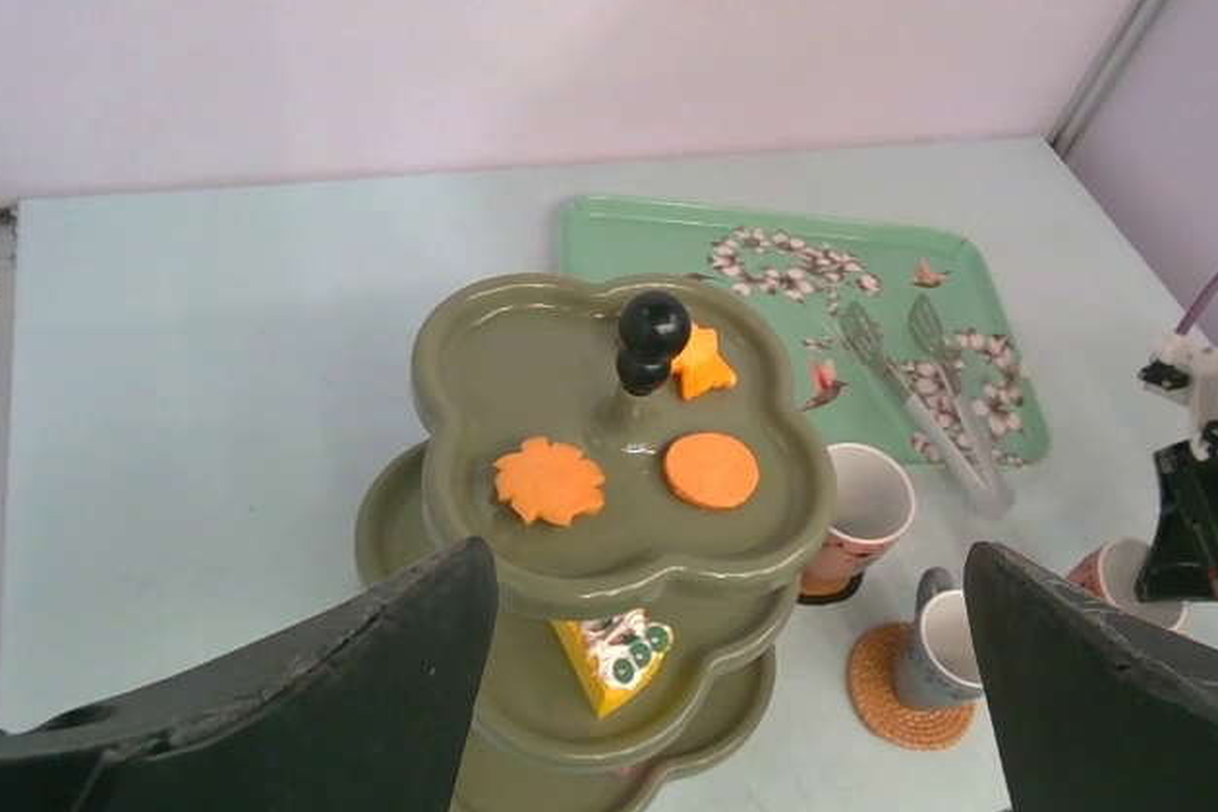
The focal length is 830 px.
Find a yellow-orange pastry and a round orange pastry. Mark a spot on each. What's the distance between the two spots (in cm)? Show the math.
Yellow-orange pastry: at (617, 646), depth ≈ 40.4 cm
Round orange pastry: at (708, 463), depth ≈ 37.9 cm
Offset in the image plane ≈ 10.0 cm
Depth offset = 40.4 - 37.9 = 2.5 cm
Total distance = sqrt(offset in the image plane^2 + depth offset^2) = sqrt(10.0^2 + 2.5^2) = 10.3 cm
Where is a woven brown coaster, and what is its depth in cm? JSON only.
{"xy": [925, 729], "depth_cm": 59.9}
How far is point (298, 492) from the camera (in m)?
0.597
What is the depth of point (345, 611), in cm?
10.6
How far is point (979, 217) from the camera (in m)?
0.956
